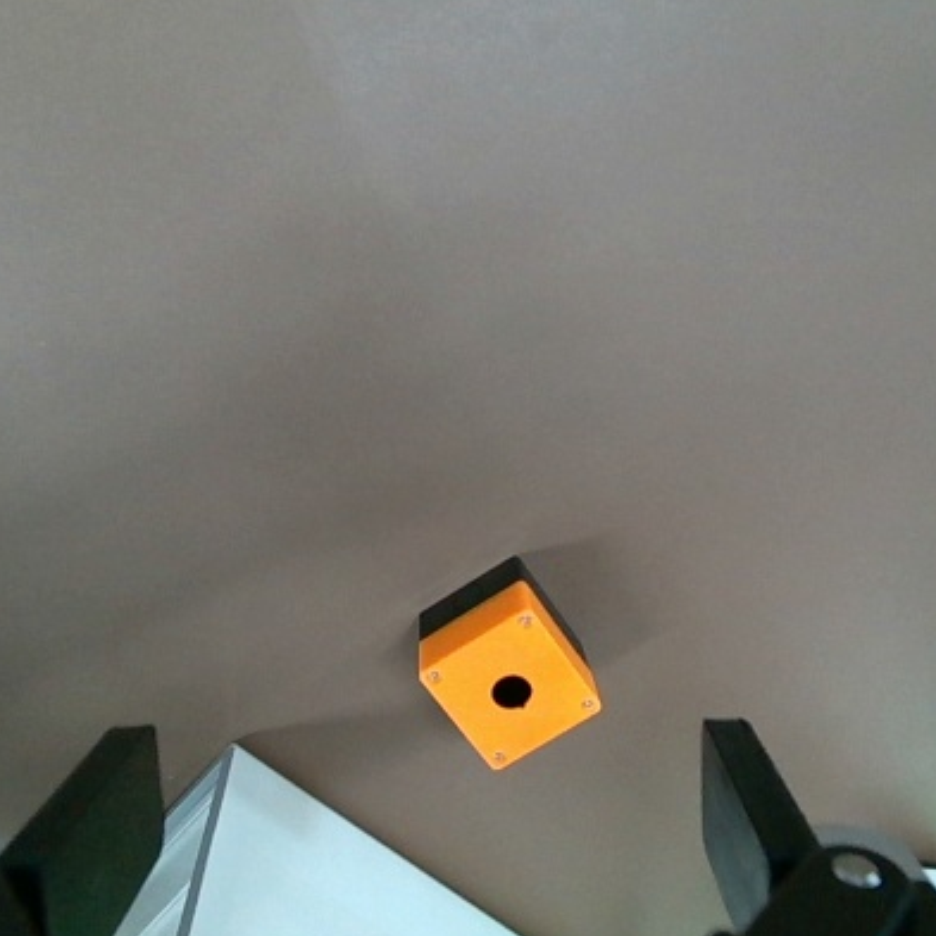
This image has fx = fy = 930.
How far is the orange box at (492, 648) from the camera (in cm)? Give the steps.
Physical span ~ 9.7 cm
Edges: (458, 592), (547, 741)
Span in the image = sqrt((547 - 458)**2 + (741 - 592)**2) = 174 px
Distance = focal length * physical span / span in the image = 930 * 9.7 / 174 = 51.8 cm
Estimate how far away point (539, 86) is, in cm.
46.6
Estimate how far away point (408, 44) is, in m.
0.455
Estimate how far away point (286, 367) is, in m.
0.500
